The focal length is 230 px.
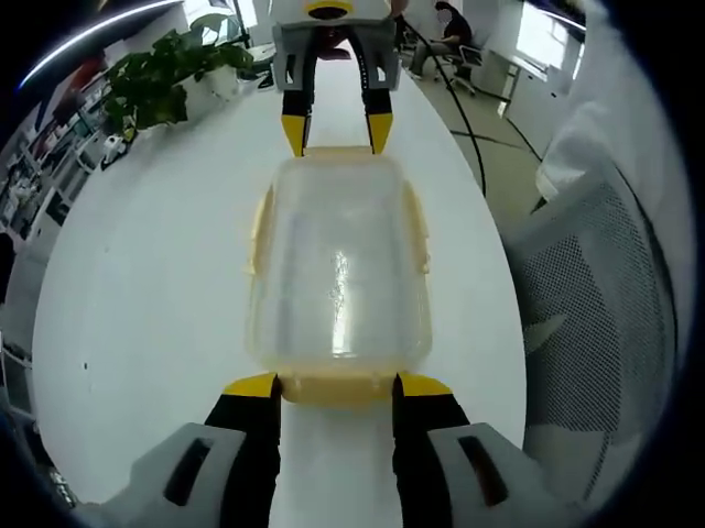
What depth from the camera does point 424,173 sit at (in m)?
0.276

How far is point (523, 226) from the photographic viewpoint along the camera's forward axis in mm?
208

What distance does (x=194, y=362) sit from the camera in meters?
0.180

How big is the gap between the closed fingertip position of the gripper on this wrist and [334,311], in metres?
0.057

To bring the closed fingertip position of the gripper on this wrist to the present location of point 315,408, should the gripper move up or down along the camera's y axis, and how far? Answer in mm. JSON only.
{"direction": "down", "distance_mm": 67}

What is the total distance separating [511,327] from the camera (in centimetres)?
18.7

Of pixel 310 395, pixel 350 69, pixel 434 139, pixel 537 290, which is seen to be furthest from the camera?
pixel 350 69

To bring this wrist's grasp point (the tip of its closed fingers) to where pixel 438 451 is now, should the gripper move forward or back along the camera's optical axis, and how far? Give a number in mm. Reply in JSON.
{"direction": "back", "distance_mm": 76}

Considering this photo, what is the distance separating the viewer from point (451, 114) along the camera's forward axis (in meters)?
1.701

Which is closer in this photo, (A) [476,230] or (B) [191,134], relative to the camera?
(A) [476,230]

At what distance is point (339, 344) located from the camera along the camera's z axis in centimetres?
16.8

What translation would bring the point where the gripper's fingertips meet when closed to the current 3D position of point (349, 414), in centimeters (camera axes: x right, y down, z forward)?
(0.6, 7.0, 3.9)

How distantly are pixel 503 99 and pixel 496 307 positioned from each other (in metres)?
3.467

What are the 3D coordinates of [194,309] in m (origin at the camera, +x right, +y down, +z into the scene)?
(-0.159, 0.045, 0.204)

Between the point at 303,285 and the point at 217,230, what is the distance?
14.4 cm

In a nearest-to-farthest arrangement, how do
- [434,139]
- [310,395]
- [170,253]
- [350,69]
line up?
[310,395], [170,253], [434,139], [350,69]

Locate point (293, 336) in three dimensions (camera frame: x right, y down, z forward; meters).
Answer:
(-0.040, 0.054, 0.171)

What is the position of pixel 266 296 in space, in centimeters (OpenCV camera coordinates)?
(-6.6, 2.5, 18.5)

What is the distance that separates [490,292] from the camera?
205mm

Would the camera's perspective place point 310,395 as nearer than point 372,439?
Yes

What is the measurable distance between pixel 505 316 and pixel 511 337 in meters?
0.023

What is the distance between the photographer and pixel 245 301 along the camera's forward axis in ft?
0.681

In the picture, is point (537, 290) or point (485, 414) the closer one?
point (485, 414)

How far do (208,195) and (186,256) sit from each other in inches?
3.84

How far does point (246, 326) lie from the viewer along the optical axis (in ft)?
0.627

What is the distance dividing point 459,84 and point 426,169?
337.0 centimetres

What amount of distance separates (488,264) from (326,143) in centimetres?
27.0
